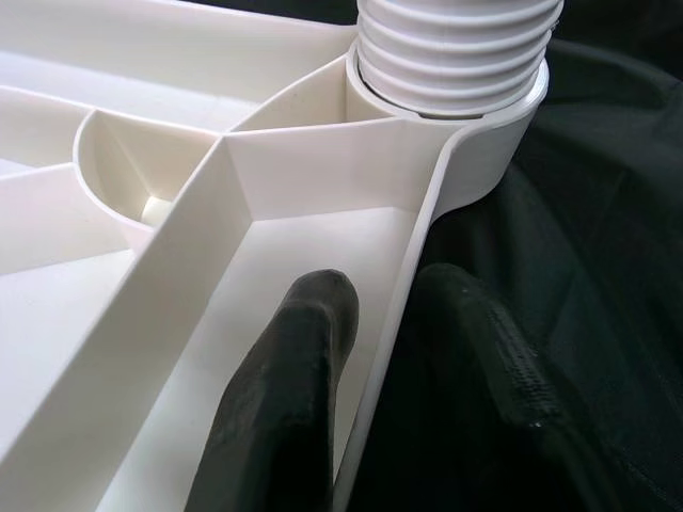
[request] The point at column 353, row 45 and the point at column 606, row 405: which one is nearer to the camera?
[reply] point at column 606, row 405
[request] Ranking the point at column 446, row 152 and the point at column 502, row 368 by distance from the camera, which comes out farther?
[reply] point at column 446, row 152
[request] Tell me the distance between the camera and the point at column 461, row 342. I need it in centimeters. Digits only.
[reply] 6.9
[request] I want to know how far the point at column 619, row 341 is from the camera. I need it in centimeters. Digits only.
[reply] 10.7
